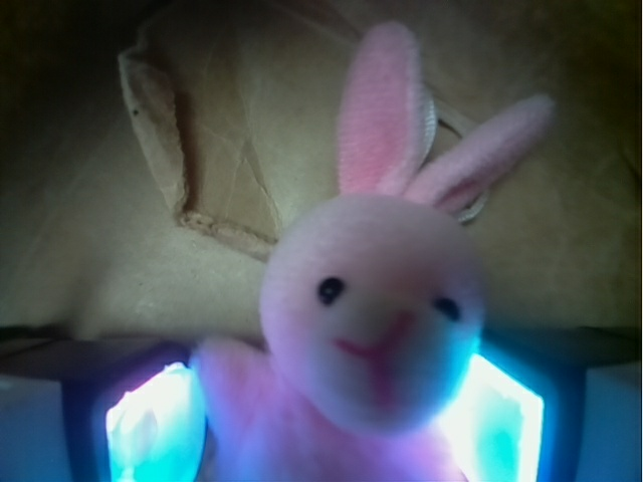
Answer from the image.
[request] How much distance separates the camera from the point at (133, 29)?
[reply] Its depth is about 7.0 cm.
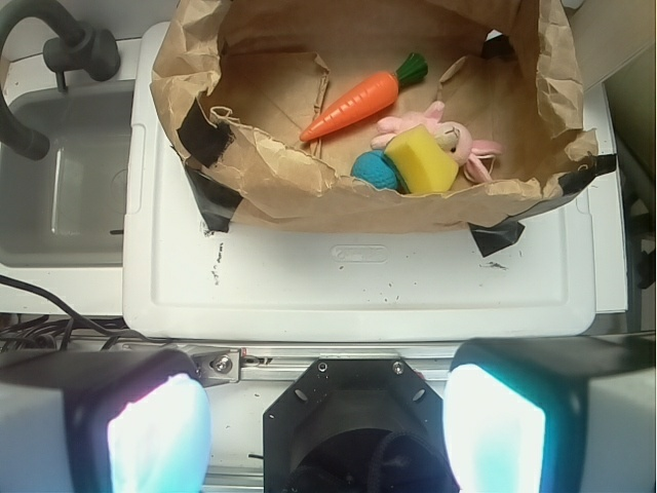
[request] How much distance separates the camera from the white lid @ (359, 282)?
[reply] Its depth is about 27.9 cm.
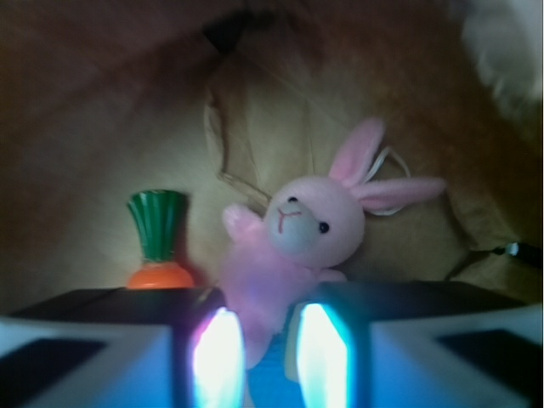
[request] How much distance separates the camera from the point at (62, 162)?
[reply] Its depth is about 11.3 cm.
